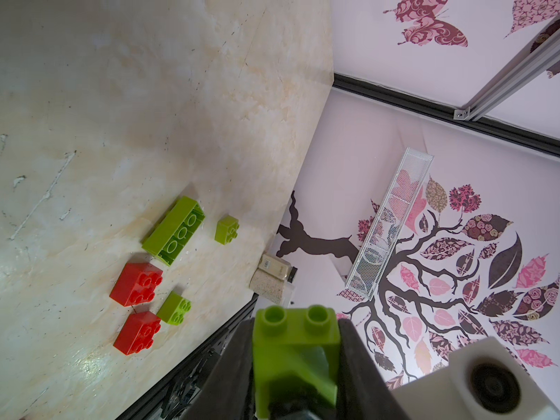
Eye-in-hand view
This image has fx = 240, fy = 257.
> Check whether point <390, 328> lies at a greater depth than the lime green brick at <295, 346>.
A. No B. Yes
B. Yes
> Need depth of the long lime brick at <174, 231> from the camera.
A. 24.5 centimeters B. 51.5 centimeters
A. 24.5 centimeters
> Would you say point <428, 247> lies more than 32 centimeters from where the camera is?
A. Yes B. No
A. Yes
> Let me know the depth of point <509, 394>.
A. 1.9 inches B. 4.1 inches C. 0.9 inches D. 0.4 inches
B. 4.1 inches
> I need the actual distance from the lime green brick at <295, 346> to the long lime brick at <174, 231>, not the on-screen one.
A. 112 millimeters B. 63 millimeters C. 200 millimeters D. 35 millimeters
C. 200 millimeters
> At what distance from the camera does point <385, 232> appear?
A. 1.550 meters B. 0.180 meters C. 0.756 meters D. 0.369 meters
C. 0.756 meters
